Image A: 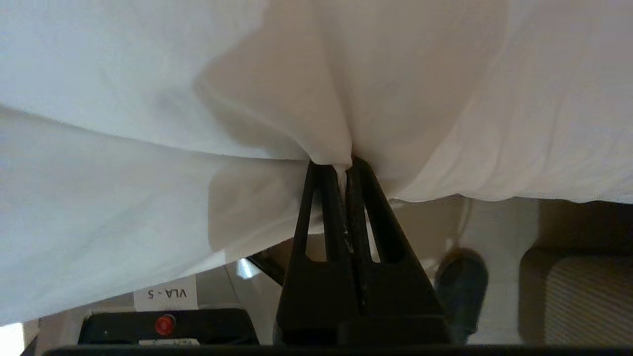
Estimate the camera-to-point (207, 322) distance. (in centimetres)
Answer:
The depth is 50.8 centimeters.
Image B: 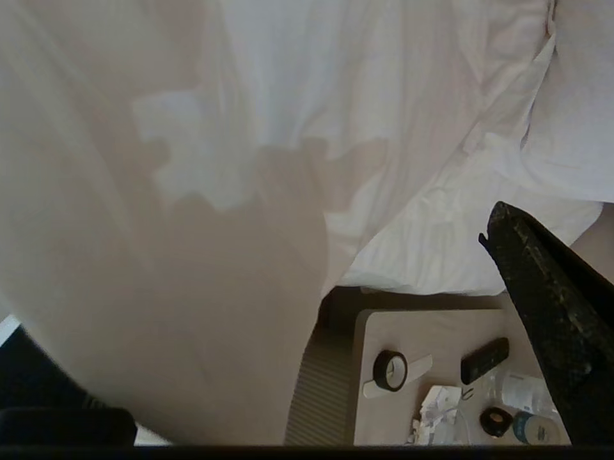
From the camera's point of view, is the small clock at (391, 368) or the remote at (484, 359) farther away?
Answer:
It's the remote.
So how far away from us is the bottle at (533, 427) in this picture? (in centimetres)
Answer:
83.6 centimeters or so.
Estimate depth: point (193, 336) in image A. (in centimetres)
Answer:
Approximately 50.2 centimeters.
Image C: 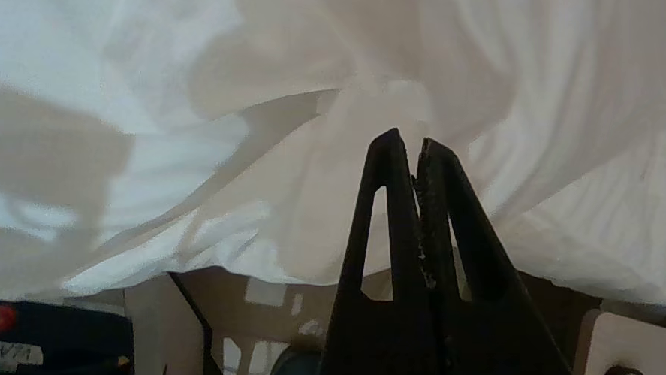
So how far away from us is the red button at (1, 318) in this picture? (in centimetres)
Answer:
59.2 centimeters.
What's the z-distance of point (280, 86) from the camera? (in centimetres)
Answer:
About 32.0 centimeters.
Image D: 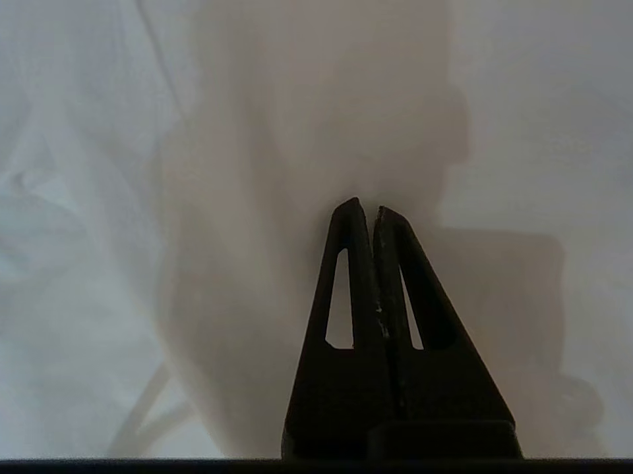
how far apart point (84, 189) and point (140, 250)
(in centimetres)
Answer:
Approximately 3.0 centimeters.
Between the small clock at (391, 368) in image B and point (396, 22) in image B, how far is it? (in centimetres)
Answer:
I'd say 43.5 centimeters.
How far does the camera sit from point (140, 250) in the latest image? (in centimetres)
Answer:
15.5 centimeters from the camera.
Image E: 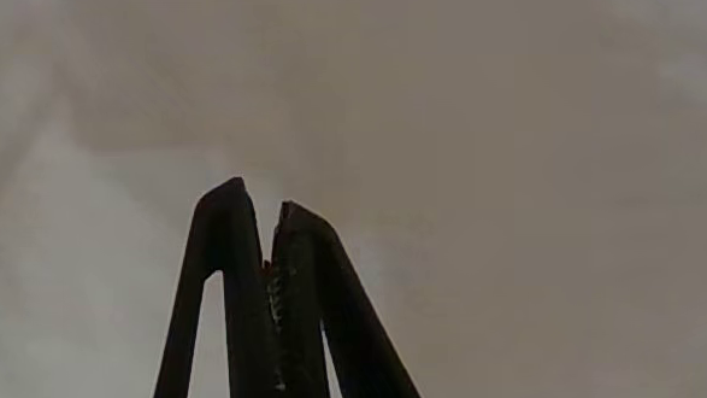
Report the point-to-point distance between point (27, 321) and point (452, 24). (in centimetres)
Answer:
roughly 16.2 centimeters
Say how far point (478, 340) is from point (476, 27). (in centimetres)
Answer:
Estimated: 10.6 centimeters.
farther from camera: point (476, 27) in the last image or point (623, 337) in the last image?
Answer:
I think point (623, 337) in the last image.
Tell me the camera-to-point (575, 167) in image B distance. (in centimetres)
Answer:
The camera is 50.3 centimeters from point (575, 167) in image B.
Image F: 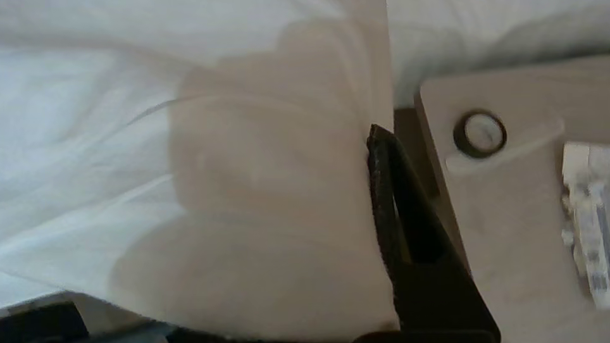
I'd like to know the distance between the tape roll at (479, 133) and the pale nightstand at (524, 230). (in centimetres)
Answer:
It comes to 12.0 centimeters.
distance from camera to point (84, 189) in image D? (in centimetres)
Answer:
I'd say 15.6 centimeters.
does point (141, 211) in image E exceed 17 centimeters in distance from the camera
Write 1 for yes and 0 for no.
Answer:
1
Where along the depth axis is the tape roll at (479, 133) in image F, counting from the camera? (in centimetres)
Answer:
Close to 44.7 centimeters.
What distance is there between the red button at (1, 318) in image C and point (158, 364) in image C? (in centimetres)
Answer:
Estimated: 18.0 centimeters.
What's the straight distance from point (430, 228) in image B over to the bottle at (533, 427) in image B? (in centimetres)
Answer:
Roughly 59.8 centimeters.
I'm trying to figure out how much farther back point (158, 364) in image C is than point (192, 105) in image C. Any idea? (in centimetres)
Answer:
It's 30.1 centimeters farther away.
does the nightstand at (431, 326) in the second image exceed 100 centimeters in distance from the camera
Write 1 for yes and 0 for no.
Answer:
0
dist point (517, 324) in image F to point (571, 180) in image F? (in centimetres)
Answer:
Looks like 17.7 centimeters.
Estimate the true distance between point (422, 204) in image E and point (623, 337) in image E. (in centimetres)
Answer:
Roughly 9.7 centimeters in a straight line.
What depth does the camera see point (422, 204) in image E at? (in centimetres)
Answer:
The camera is 26.4 centimeters from point (422, 204) in image E.
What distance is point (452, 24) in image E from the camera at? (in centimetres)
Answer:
Approximately 25.2 centimeters.
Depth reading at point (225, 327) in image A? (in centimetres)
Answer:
About 50.4 centimeters.
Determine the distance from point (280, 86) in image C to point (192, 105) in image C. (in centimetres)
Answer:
5.6 centimeters or so.
